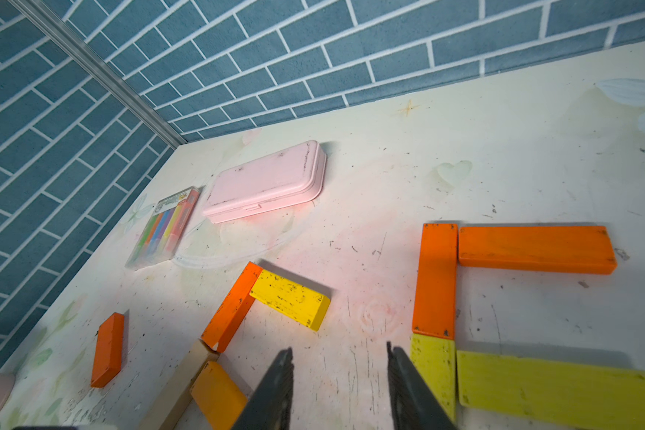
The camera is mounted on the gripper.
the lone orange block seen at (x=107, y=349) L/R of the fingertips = left
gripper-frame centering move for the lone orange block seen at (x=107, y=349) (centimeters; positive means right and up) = (-29.9, -20.6)
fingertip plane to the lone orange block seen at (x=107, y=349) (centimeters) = 15.6
